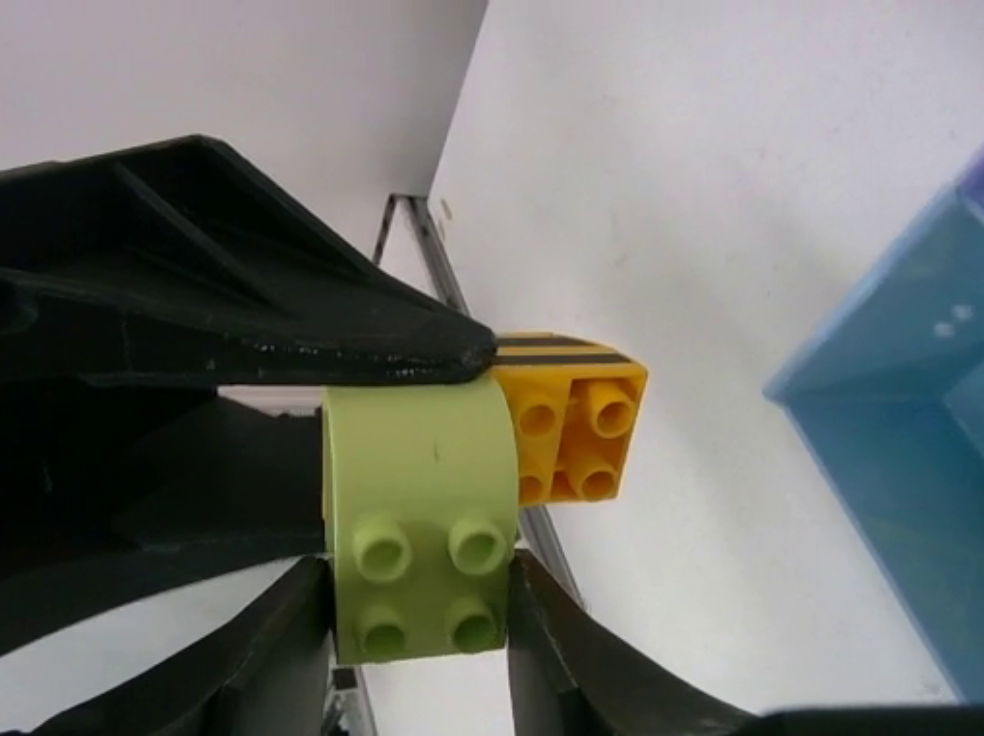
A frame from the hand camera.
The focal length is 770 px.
[request] What width must the gripper clear to close on the lime-green brick at x=420, y=458 in inches? Number only.
[reply] 1.3
[request] Estimate the actual length of the lime-green brick at x=420, y=458. In inches, please. Number only.
[reply] 1.9
